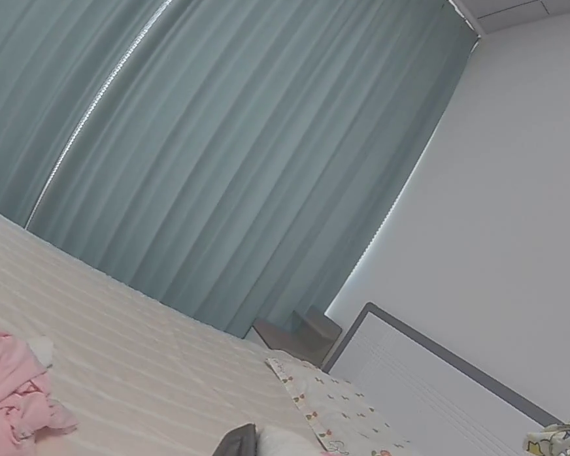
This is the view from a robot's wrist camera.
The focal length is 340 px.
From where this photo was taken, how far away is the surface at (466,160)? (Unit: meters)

1.710m

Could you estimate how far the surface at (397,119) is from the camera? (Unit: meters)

1.959m

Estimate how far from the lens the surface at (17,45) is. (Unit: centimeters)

116.7cm

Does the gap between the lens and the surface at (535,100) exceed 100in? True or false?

false

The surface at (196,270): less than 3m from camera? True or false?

true

